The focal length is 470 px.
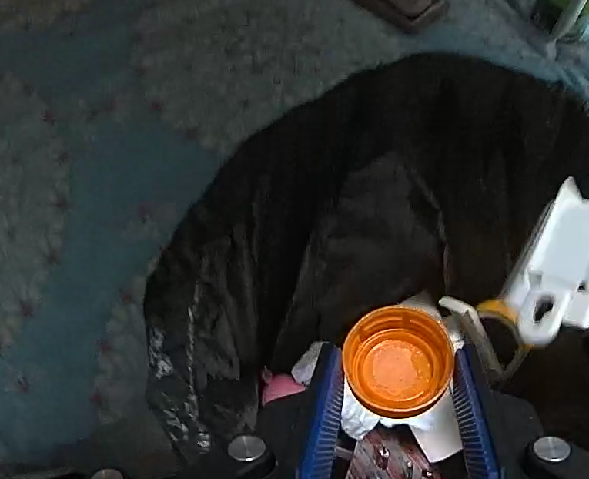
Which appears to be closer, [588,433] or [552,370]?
[588,433]

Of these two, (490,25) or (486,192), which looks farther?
(490,25)

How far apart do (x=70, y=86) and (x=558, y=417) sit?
420 millimetres

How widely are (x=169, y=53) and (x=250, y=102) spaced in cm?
8.7

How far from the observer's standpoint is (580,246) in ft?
0.446

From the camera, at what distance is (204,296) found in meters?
0.136

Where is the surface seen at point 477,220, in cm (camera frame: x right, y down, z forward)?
(9.3, -1.0, 22.8)

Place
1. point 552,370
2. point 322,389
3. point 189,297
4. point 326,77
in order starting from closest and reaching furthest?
point 322,389
point 189,297
point 552,370
point 326,77

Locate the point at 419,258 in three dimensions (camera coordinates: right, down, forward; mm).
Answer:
(66, 10, 243)

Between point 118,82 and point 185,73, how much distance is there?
0.179ft

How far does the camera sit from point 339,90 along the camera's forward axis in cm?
16.4

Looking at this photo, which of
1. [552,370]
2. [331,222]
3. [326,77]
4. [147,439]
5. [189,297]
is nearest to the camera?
[189,297]

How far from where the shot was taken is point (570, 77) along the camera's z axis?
1.321 feet

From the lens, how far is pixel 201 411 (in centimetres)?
12.4

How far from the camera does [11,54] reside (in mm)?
355

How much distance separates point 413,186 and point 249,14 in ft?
0.875

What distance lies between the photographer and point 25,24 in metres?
0.368

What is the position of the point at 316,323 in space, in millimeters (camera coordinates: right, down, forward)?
(11, 45, 253)

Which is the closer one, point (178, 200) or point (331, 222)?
point (331, 222)

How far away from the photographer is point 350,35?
38.1 centimetres

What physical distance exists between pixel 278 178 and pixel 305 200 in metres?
0.022

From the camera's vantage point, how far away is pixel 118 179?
31.6 centimetres

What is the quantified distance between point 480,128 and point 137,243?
22.4 centimetres
